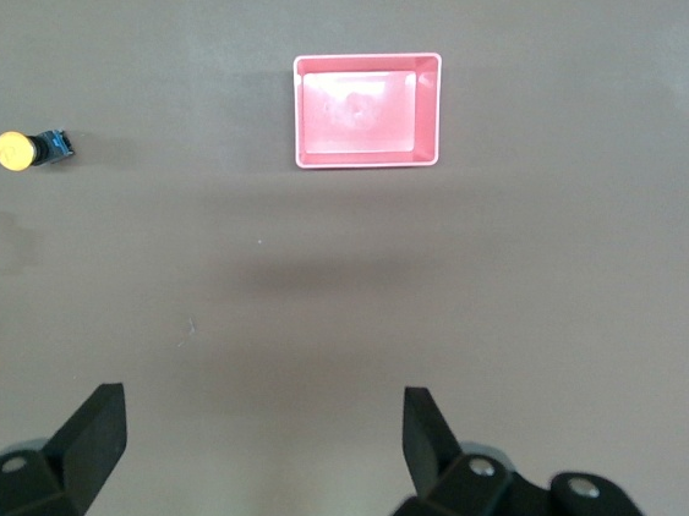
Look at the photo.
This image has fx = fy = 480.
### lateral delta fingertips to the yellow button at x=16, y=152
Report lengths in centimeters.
Probably 27.0 cm left.

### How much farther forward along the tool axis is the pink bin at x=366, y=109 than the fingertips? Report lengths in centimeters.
That'd be 39.1 cm.

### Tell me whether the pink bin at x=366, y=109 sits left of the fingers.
no

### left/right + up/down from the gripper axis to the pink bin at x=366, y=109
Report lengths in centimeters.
You'd move 8.9 cm right and 14.8 cm up.

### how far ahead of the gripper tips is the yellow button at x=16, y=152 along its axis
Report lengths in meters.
Roughly 0.322 m.

